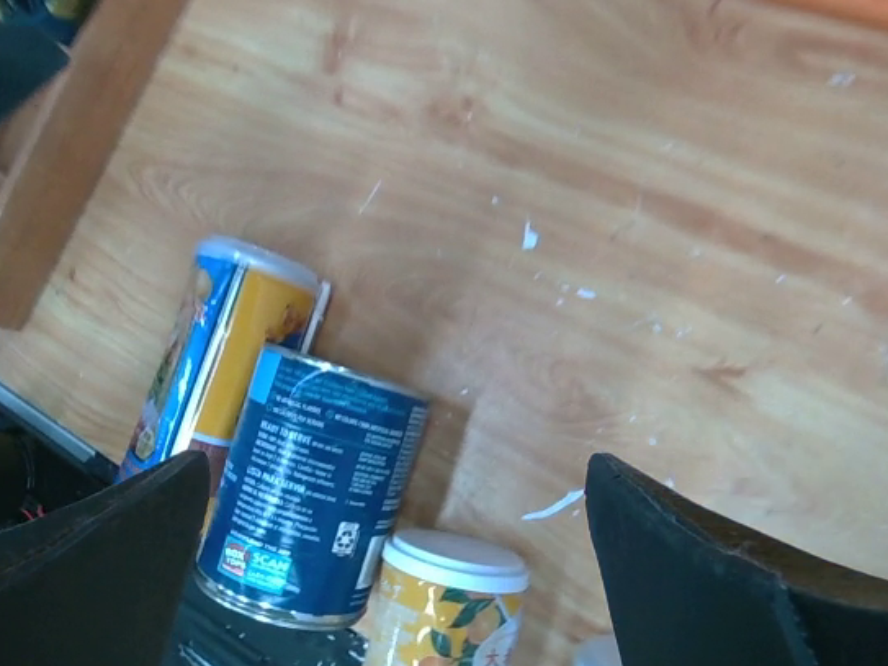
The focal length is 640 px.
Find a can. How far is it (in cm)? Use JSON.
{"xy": [447, 614], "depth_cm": 25.9}
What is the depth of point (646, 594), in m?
0.11
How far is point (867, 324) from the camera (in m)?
0.28
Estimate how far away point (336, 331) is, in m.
0.36
